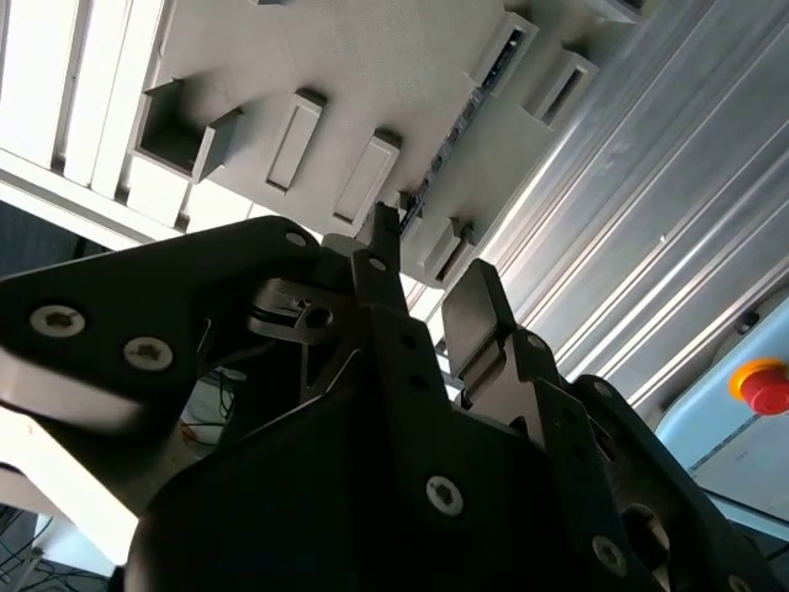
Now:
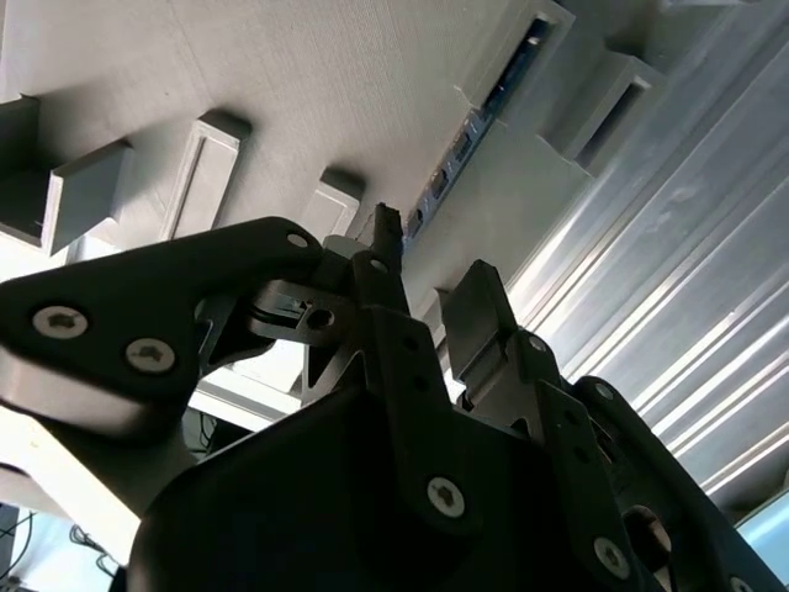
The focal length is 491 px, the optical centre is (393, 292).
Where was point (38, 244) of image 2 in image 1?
[190, 176]
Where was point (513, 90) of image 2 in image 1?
[501, 74]
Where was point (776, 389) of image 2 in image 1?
[698, 298]
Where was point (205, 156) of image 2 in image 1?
[296, 119]
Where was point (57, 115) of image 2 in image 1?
[194, 91]
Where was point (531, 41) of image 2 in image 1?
[512, 43]
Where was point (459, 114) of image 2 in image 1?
[466, 90]
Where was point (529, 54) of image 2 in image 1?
[510, 51]
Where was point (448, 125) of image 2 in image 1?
[458, 99]
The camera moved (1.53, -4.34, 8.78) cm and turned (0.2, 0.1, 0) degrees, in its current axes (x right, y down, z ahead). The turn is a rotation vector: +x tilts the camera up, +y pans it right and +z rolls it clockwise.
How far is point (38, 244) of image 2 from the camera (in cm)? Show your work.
Same point in image 1: (190, 176)
Lens distortion: small
With the camera's turn undone = (190, 176) rotated by (-0.2, -0.1, 0) degrees = (189, 178)
Shift in x = 189 - 38 = 151 px
Pixels from centre = 189 - 393 = -204 px
Depth = (focal length * move right - pixels from centre * move ahead) / shift = (491 * 1.53 - (-204) * 8.78) / 151 = (751.23 - (-1791.12)) / 151 = 2542.35 / 151 = 16.8 cm
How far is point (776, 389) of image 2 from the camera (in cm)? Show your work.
Same point in image 1: (698, 298)
Lens distortion: small
With the camera's turn undone = (698, 298) rotated by (-0.2, -0.1, 0) degrees = (697, 300)
Shift in y = 300 - 389 = -89 px
Pixels from centre = 300 - 292 = 8 px
Depth = (focal length * move down - pixels from centre * move ahead) / shift = (491 * (-4.34) - 8 * 8.78) / (-89) = (-2130.94 - 70.24) / (-89) = -2201.18 / (-89) = 24.7 cm
